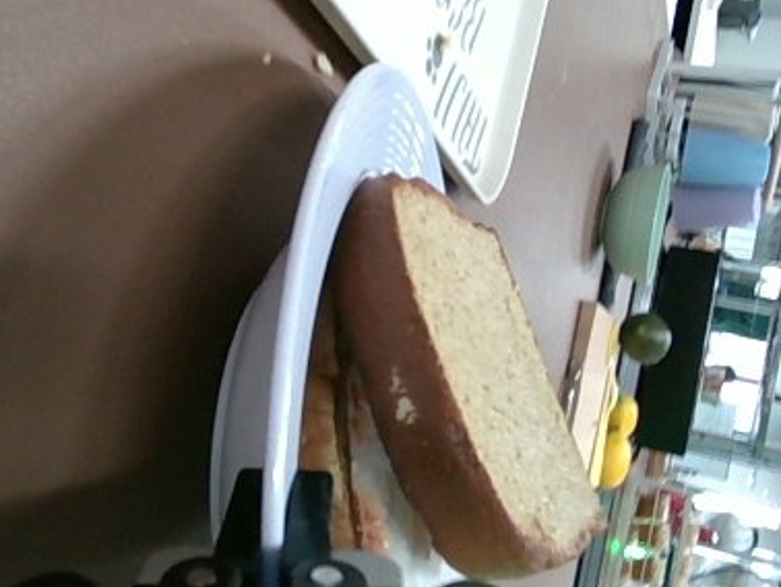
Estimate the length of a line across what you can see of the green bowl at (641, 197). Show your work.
Actual size ≈ 11.7 cm
Edges: (625, 273), (644, 165)
Apparent size = √((644 − 625)² + (273 − 165)²) = 110 px
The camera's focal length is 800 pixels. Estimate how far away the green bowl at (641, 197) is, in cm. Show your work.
Depth = focal length × actual size ÷ apparent size = 800 × 11.7 ÷ 110 = 85.1 cm
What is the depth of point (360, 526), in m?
0.176
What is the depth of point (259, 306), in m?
0.185
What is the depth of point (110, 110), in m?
0.165
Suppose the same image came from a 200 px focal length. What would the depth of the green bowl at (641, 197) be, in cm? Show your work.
Depth = focal length × actual size ÷ apparent size = 200 × 11.7 ÷ 110 = 21.3 cm
